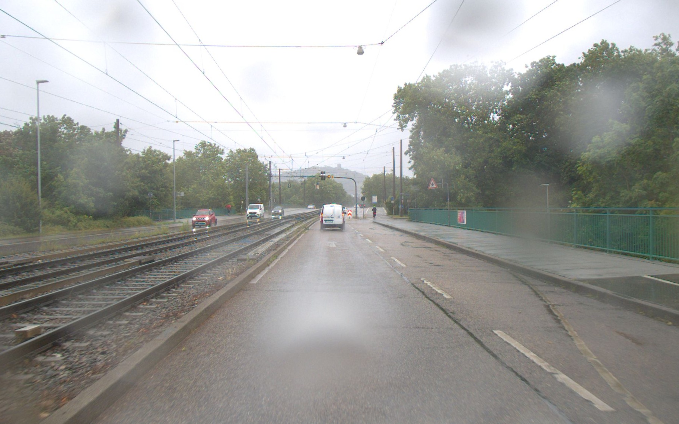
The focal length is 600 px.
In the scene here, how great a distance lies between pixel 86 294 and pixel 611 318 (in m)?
9.14

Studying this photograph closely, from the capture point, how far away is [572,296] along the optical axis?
11.0 m

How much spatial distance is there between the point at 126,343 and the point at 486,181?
58090mm

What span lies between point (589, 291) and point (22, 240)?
3130 centimetres

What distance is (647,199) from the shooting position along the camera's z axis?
66.4 ft

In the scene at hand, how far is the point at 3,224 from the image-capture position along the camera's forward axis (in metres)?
32.8

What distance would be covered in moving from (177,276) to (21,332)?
6145mm

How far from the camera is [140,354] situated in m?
5.75

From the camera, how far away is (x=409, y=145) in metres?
64.2

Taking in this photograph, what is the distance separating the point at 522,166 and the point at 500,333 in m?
58.5

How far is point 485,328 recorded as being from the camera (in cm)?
776

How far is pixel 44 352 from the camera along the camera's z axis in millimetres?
6526

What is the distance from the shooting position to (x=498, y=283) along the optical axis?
12735 millimetres

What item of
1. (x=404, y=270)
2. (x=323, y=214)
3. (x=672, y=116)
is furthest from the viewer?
(x=323, y=214)

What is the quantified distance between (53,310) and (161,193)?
61.5m

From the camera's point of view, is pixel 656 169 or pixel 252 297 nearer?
pixel 252 297

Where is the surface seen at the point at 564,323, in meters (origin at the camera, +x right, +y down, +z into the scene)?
(3.09, 1.46, 8.24)

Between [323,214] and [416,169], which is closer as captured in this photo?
[323,214]

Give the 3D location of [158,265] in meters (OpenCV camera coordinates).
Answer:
(-4.83, 1.37, 16.08)

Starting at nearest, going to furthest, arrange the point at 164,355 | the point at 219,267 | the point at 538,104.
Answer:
the point at 164,355 < the point at 219,267 < the point at 538,104

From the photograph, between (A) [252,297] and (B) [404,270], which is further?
(B) [404,270]

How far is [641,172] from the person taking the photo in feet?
68.3

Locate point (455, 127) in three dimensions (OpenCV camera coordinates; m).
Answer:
(12.18, -8.46, 62.95)
